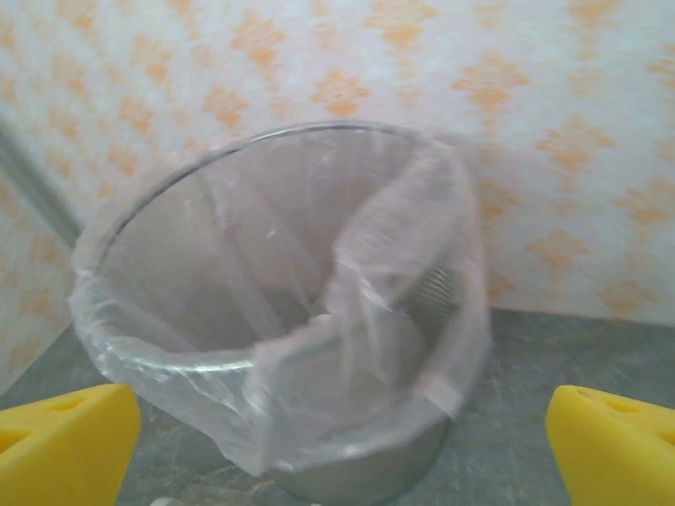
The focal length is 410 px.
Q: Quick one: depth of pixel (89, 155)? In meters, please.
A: 0.609 meters
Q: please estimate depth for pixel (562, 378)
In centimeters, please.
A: 43.3 centimeters
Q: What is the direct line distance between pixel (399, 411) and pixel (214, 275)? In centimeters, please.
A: 23.1 centimeters
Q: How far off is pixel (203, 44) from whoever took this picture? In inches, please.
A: 16.7 inches
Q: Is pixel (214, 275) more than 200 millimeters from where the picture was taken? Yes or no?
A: yes
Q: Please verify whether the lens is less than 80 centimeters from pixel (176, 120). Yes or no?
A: yes
